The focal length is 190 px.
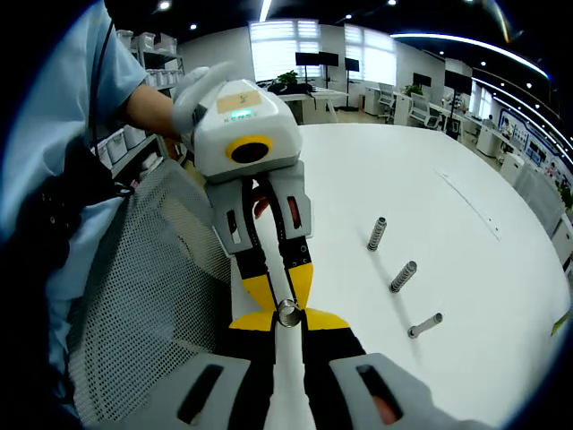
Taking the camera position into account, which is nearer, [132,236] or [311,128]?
[132,236]

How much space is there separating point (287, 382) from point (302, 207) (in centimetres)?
18.7

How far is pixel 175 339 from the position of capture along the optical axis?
15.1 cm

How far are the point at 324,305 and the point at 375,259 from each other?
0.105m

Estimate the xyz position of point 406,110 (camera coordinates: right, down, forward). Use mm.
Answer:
(2148, -2042, 2537)

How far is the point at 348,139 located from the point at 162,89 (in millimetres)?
2627

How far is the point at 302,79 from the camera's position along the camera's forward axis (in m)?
3.331

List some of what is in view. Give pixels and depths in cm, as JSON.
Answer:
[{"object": "spring", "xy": [288, 313], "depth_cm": 11.9}]

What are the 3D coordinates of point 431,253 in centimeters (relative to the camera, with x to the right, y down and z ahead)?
(23.8, 5.3, 25.2)

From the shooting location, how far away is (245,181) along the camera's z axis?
155 mm

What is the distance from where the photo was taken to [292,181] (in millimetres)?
154

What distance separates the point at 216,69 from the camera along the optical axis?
0.277 ft

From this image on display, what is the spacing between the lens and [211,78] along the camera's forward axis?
0.085m

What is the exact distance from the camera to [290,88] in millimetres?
1740

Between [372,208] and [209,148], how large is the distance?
12.50 inches

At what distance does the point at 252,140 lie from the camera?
9.5 centimetres

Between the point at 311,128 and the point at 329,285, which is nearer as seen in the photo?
the point at 329,285

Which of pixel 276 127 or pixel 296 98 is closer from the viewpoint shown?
pixel 276 127
